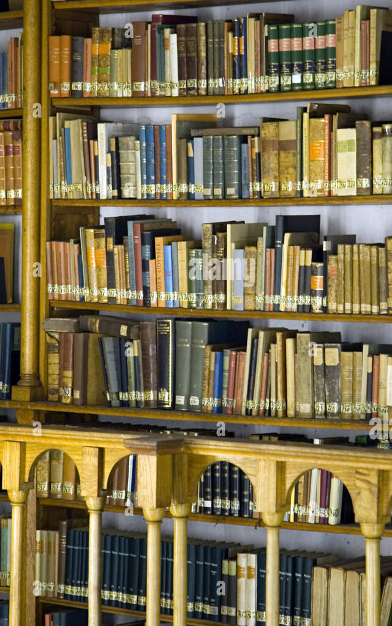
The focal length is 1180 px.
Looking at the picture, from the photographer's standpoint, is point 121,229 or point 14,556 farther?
point 121,229

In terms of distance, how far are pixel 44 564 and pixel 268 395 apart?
1.33 m

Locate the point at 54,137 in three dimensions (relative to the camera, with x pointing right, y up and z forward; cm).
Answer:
(-60, 75, 503)

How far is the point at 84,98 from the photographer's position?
16.3 ft

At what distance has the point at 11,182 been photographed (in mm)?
5188

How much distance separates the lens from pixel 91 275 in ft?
16.3

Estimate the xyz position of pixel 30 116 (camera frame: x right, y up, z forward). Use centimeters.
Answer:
(-70, 84, 502)

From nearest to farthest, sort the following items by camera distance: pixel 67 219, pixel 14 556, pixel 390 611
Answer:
pixel 14 556 < pixel 390 611 < pixel 67 219

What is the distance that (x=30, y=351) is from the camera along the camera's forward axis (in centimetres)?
508

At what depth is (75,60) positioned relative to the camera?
500cm

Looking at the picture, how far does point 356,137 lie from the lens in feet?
14.2

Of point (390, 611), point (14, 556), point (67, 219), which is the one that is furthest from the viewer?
point (67, 219)

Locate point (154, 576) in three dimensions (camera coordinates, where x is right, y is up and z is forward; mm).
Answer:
(-96, -607, 2731)

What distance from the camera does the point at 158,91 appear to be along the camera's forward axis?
4.78 meters

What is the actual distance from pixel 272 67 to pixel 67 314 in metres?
1.43

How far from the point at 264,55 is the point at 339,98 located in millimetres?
339

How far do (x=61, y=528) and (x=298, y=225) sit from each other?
1.67m

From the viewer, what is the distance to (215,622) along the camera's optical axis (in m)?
4.65

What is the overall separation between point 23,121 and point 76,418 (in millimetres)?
1310

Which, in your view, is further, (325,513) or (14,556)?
(325,513)

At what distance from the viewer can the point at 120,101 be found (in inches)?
192

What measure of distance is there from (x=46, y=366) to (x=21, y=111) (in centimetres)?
112
